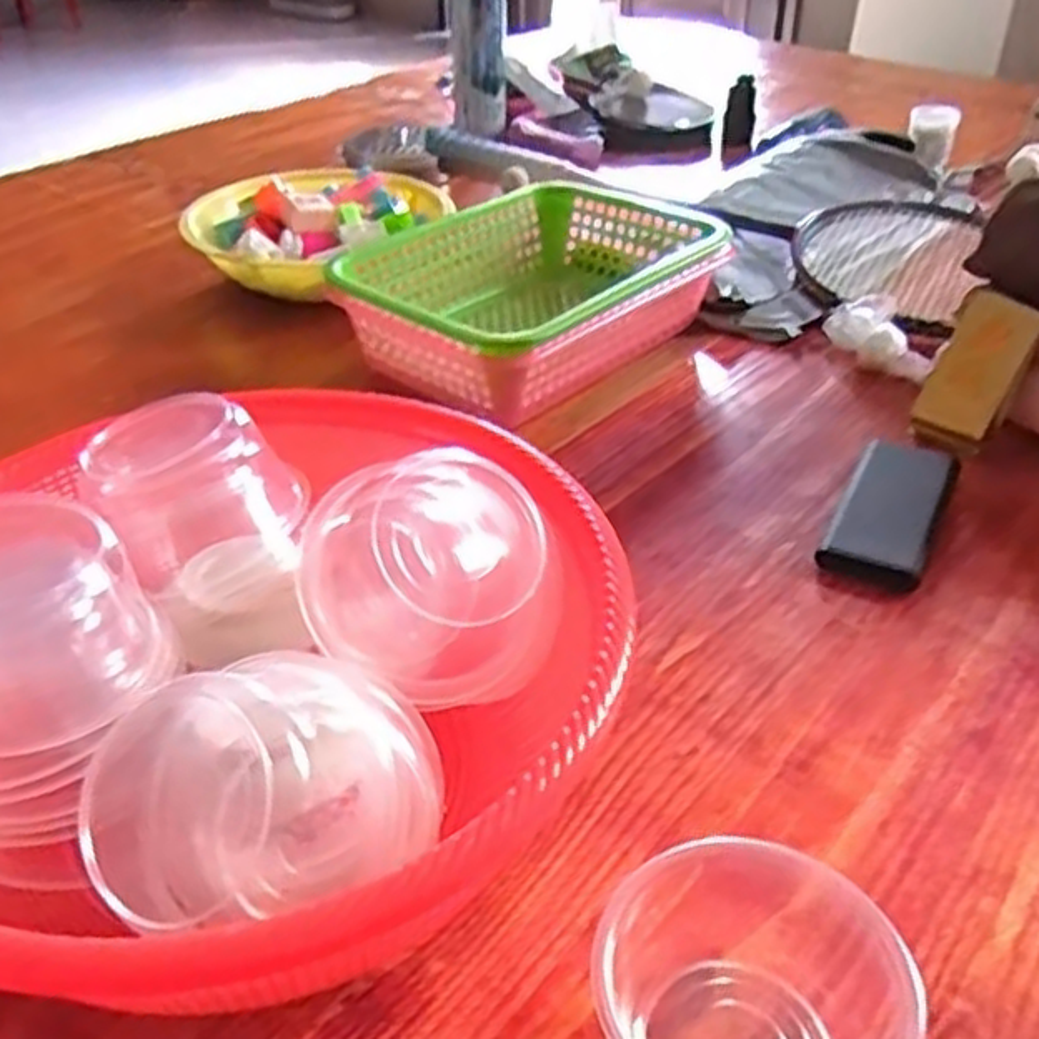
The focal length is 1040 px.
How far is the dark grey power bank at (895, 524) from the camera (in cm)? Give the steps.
Edges: (909, 444), (862, 581)
Physical size ~ 9.7 cm
Size in pixels = sqrt((909 - 862)**2 + (581 - 444)**2) = 145 px
Distance = focal length * physical size / size in pixels = 1040 * 9.7 / 145 = 69.6 cm
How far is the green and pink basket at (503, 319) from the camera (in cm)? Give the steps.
Edges: (366, 360), (732, 232)
Physical size ~ 32.5 cm
Size in pixels = sqrt((732 - 366)**2 + (360 - 232)**2) = 388 px
Distance = focal length * physical size / size in pixels = 1040 * 32.5 / 388 = 87.1 cm
